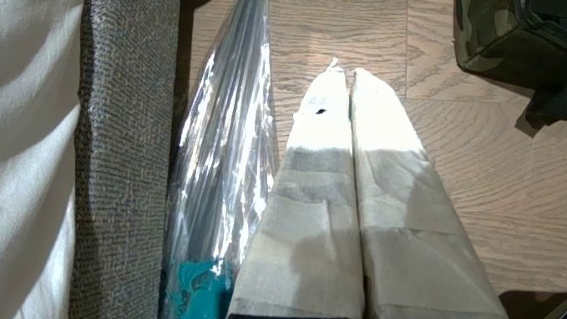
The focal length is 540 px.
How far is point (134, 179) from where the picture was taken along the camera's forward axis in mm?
430

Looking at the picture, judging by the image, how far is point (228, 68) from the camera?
64.3 centimetres

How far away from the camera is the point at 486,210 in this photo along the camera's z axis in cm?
64.9

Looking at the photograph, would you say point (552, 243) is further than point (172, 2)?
Yes

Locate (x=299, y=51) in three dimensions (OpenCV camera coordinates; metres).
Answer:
(0.017, -0.137, 0.673)

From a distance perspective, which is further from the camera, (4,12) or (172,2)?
(172,2)

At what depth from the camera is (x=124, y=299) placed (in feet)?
1.382

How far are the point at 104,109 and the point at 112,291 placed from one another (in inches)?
5.22

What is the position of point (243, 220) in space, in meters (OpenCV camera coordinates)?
(-0.045, 0.064, 0.587)

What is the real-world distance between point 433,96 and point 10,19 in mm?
518

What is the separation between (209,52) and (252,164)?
15.9 cm

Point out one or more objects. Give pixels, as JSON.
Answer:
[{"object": "clear umbrella", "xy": [229, 140]}]

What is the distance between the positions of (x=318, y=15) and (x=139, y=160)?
0.339m

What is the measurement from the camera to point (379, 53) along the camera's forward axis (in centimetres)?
67.0

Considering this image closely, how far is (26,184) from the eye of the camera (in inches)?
10.70

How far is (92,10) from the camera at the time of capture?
0.350 m

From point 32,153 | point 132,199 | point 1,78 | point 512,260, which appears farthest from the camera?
point 512,260

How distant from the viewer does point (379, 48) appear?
671 mm
